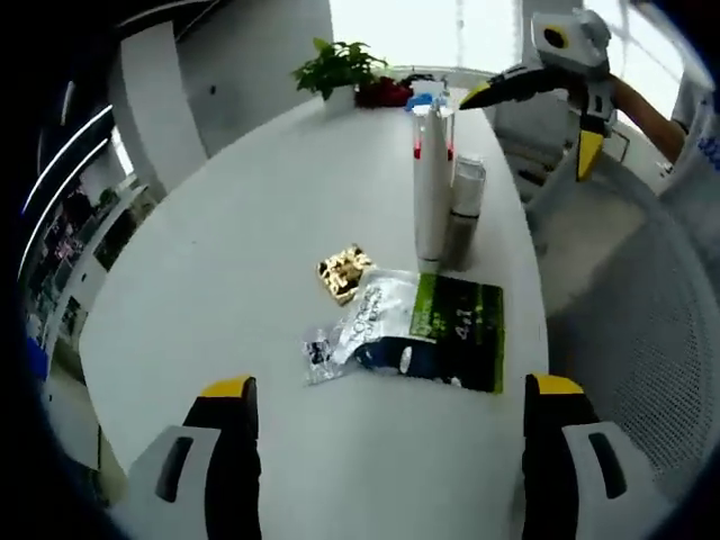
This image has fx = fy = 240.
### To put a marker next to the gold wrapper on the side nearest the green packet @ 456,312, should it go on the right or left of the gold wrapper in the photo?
right

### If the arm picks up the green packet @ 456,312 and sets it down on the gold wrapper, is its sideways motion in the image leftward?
yes

